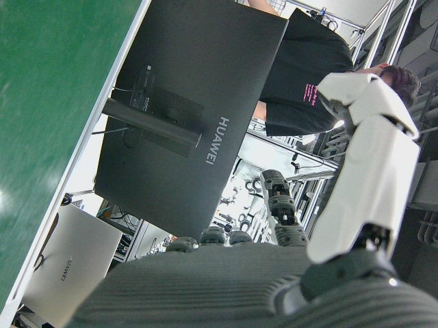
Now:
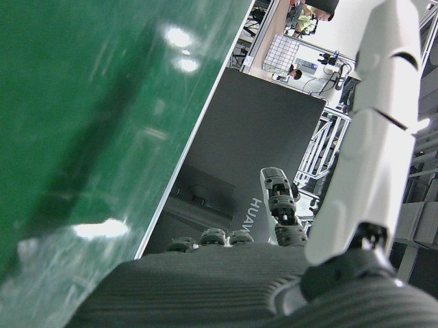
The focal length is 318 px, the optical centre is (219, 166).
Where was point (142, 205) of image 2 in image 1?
[92, 45]
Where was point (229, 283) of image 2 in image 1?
on the gripper
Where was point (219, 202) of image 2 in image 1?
[189, 122]
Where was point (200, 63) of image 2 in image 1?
out of view
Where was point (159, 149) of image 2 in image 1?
out of view
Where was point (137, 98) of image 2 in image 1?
out of view
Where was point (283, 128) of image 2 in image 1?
[247, 47]
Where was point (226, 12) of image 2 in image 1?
out of view
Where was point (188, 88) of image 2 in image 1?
out of view
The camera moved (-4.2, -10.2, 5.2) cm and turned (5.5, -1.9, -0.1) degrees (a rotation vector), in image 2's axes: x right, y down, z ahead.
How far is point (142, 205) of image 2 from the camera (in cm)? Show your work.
In image 1: (92, 45)
Lens distortion: small
With the camera's turn undone = (92, 45) rotated by (-5.5, 1.9, 0.1) degrees = (108, 80)
Disparity in y = 80 - 205 = -125 px
Pixels from centre = 80 - 166 = -86 px
Depth = (focal length × move down - pixels from centre × move ahead) / disparity = (318 × (-10.2) - (-86) × 5.2) / (-125) = (-3243.6 - (-447.2)) / (-125) = -2796.4 / (-125) = 22.4 cm
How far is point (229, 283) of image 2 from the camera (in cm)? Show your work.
In image 1: it moves with the camera, so can't triangulate
Estimated depth ≈ 7.9 cm
